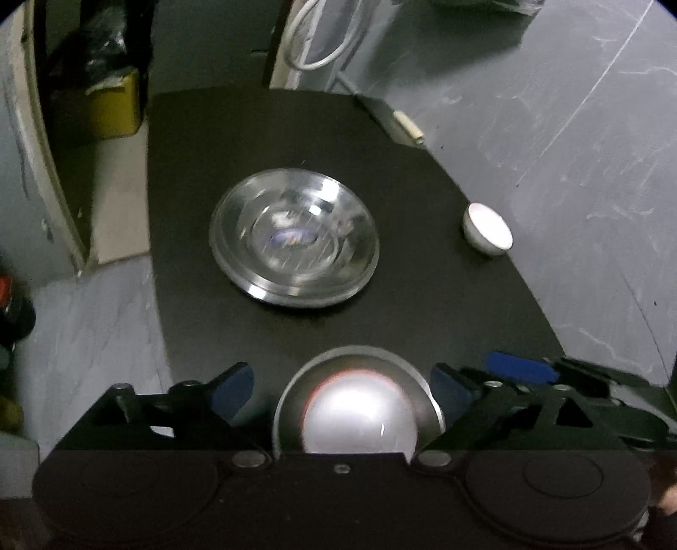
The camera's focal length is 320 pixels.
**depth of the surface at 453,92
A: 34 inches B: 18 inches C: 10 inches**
B

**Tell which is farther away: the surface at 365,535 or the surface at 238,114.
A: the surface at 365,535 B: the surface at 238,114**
B

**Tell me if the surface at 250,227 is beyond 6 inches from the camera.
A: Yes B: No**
A

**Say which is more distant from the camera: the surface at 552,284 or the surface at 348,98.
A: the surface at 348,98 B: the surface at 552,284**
A

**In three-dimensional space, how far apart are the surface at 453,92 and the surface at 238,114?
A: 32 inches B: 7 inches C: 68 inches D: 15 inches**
D

